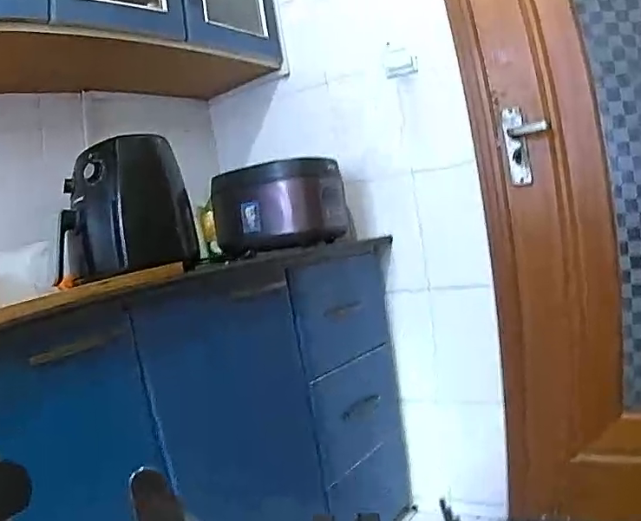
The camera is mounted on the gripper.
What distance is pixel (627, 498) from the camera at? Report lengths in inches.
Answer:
Somewhere near 41.3 inches.
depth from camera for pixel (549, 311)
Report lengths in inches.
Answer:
Around 44.8 inches.
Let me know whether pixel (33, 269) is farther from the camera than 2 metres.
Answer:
no
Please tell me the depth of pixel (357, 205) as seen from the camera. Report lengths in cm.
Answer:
I'd estimate 140.9 centimetres.
